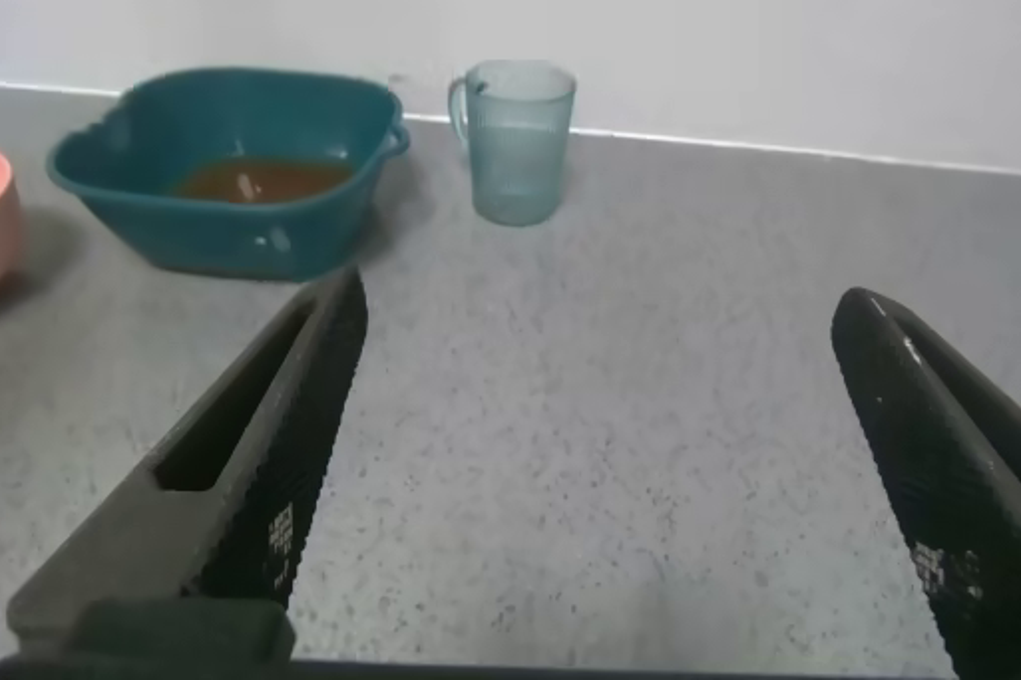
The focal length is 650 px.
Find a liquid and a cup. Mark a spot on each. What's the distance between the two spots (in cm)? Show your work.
Liquid: at (249, 181), depth ≈ 54.6 cm
Cup: at (510, 166), depth ≈ 49.4 cm
Offset across the image ≈ 22.4 cm
Depth offset = 54.6 - 49.4 = 5.2 cm
Distance = √(offset across the image² + depth offset²) = √(22.4² + 5.2²) = 23.0 cm
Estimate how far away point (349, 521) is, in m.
0.319
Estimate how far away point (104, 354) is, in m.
0.393
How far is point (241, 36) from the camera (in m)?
0.630
